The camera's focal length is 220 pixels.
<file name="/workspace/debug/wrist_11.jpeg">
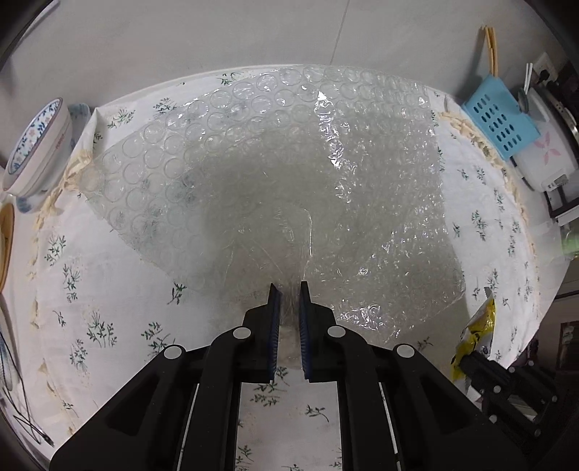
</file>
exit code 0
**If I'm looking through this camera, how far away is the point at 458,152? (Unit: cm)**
~25.7 centimetres.

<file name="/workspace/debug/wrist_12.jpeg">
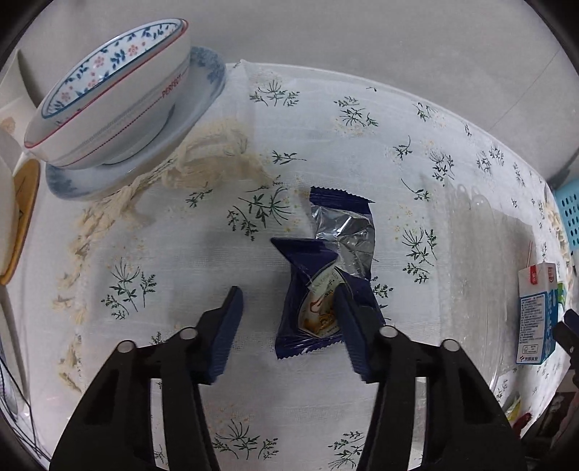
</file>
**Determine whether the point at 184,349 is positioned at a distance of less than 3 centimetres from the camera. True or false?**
False.

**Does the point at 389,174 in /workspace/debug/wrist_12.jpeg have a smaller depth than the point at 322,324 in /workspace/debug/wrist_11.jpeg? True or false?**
False.

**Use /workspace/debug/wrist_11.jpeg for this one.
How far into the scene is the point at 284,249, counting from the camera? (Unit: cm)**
~11.8 centimetres.

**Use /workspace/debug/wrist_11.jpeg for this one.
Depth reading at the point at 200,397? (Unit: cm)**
~4.5 centimetres.

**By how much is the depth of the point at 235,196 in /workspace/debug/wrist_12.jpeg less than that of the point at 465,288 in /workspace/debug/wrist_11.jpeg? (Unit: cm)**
5.6 centimetres.

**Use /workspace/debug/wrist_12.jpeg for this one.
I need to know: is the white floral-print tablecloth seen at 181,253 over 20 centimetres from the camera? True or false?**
False.

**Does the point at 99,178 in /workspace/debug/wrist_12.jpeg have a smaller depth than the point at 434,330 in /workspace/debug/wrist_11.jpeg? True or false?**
True.

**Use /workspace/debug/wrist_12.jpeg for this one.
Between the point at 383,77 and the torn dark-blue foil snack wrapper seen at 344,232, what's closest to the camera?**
The torn dark-blue foil snack wrapper seen at 344,232.

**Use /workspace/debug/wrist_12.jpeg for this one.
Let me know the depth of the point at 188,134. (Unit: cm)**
~11.4 centimetres.

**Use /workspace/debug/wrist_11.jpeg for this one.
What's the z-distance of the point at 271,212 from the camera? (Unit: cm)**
~11.8 centimetres.

